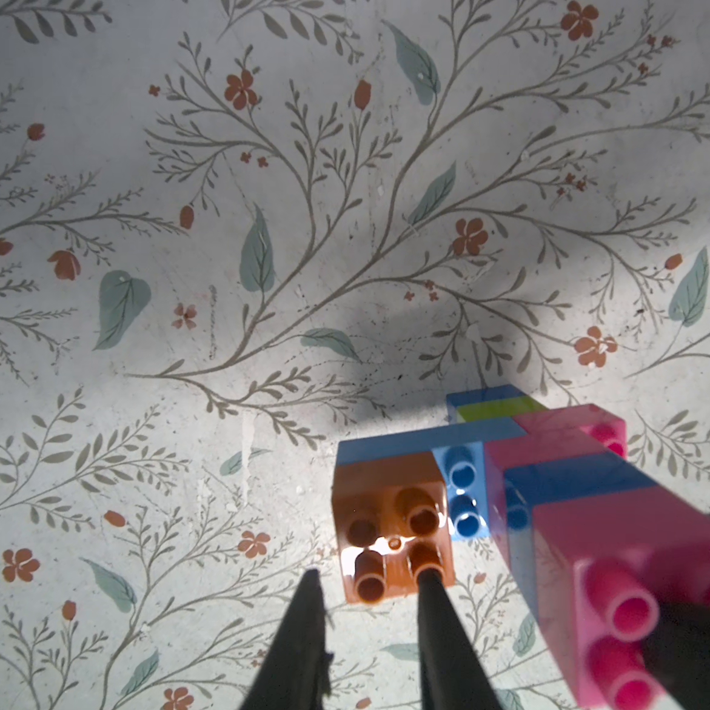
What's the horizontal offset of the lime-green brick from the tool tip in this view? Use millimetres. Tell me briefly.
Close to 39mm to the right.

If we only count the gripper's forward direction, how far is the lego located at (389, 496) from the fingertips? Use millimetres. Tell me briefly.
Roughly 22mm ahead of the tips.

how do i move the hand so it points straight at the lego located at (389, 496), left/right and up/down
Use millimetres. Tell me briefly.
That's 1mm to the right and 7mm up.

The lime-green brick — how far ahead of the fingertips along the approach axis? Use millimetres. Tell me briefly.
Still 69mm.

